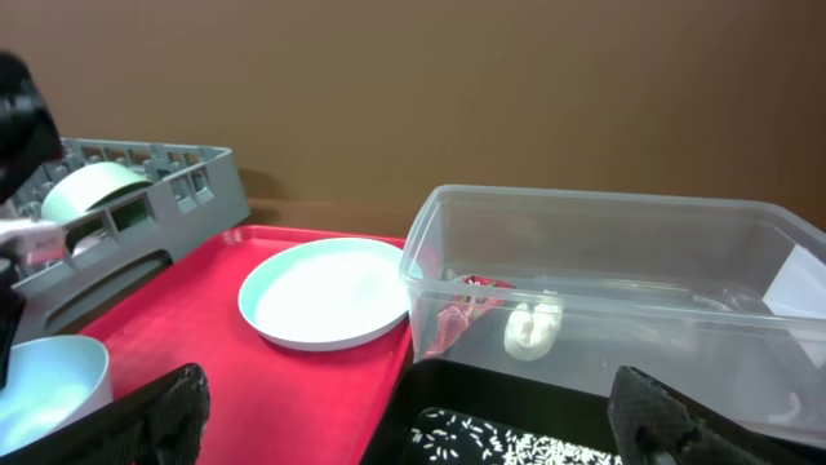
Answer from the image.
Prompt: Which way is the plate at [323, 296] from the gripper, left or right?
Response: left

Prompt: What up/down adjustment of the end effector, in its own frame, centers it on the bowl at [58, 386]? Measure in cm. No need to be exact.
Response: 17 centimeters down

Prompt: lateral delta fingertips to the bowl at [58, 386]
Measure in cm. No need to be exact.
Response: 27 centimeters left

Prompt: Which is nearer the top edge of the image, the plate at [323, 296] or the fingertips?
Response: the plate at [323, 296]

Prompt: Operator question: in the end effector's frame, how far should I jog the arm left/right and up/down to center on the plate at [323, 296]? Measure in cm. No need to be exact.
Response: 9 centimeters left; 17 centimeters down

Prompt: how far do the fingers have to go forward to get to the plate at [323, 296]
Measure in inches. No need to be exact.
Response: 12 inches

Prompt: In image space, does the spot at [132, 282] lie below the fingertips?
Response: no

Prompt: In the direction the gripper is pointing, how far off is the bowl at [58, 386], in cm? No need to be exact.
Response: 16 centimeters

